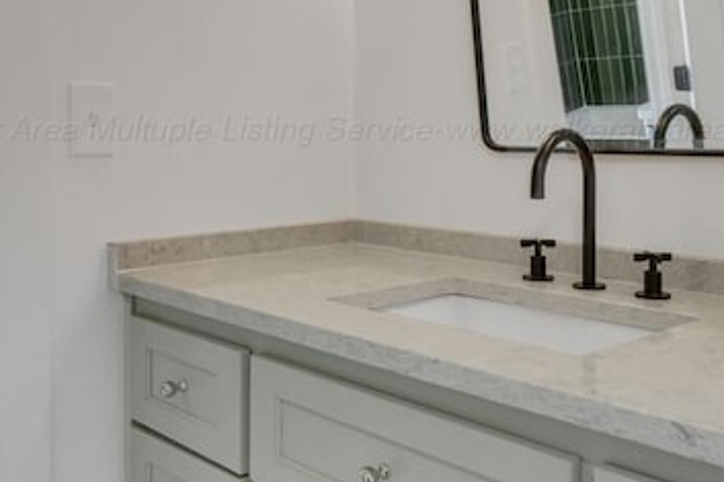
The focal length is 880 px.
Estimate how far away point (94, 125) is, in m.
1.569
